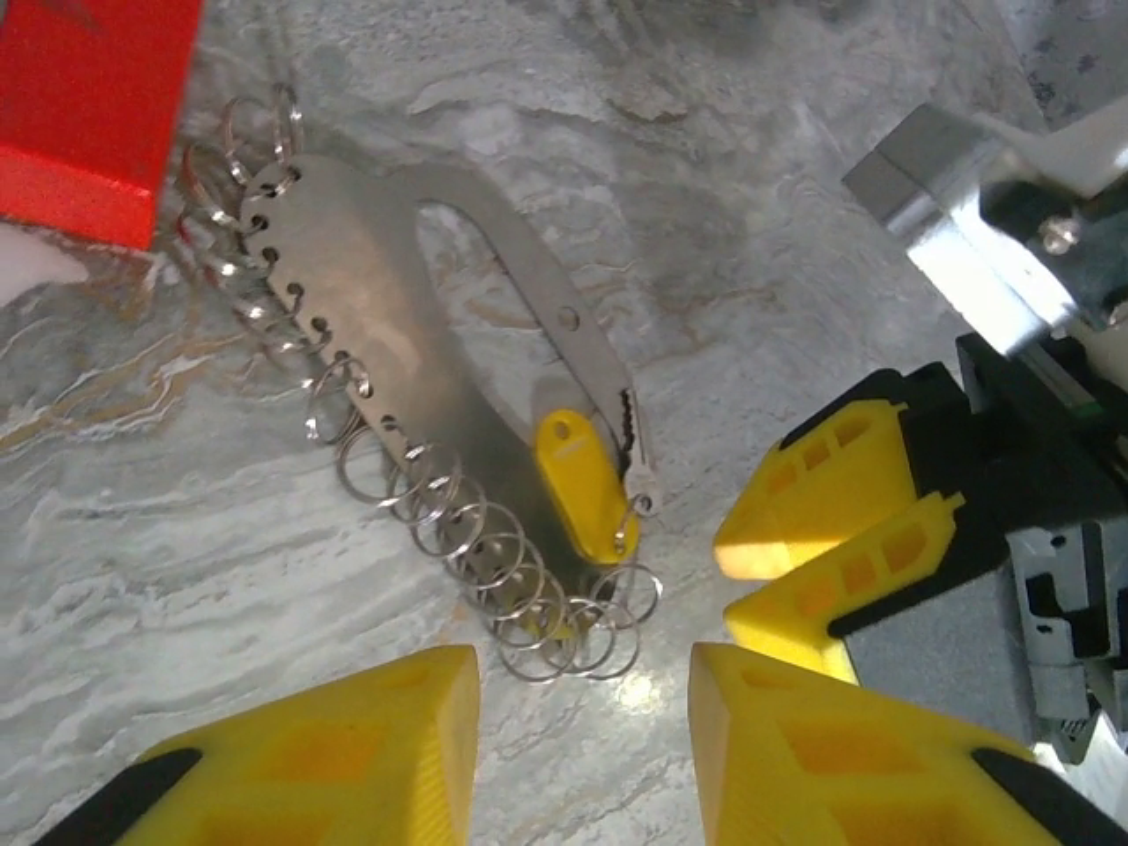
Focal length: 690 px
(1) Kindly provide the distance between the yellow plastic tag at 573,459 and the red block at 92,69. Measure in centimeters. Leave out the unit.
Solution: 14.3
(2) Length of the yellow plastic tag (longest side)? Measure in centimeters. Leave out the unit.
Solution: 4.8
